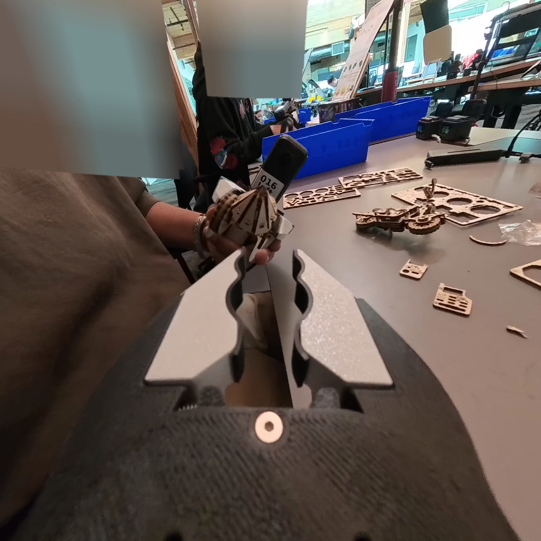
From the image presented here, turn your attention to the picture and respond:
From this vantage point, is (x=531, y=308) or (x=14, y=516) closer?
(x=14, y=516)

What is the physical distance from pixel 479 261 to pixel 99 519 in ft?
1.173

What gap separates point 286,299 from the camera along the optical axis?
276 mm

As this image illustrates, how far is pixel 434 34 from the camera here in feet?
6.590

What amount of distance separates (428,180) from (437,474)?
22.49 inches

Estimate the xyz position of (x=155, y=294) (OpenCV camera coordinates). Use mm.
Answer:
(-136, 28, 268)

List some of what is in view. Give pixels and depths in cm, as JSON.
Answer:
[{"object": "grey table", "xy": [414, 321], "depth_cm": 21.9}, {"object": "wooden motorcycle model", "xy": [401, 219], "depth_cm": 31.7}, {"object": "plastic bag", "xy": [524, 231], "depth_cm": 28.4}]

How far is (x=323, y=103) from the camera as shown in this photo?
1126mm

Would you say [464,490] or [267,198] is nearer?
[464,490]

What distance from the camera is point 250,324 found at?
260 mm

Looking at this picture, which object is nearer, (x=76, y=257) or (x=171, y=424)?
(x=171, y=424)

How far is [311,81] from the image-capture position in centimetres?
480.3

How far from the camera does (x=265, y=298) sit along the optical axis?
0.293 meters

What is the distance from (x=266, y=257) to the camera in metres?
0.219

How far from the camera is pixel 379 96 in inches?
106.57

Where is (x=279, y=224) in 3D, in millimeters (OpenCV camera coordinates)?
(7, -39, 193)

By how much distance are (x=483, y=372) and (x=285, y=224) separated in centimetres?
19.4

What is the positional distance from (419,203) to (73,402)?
0.518 metres
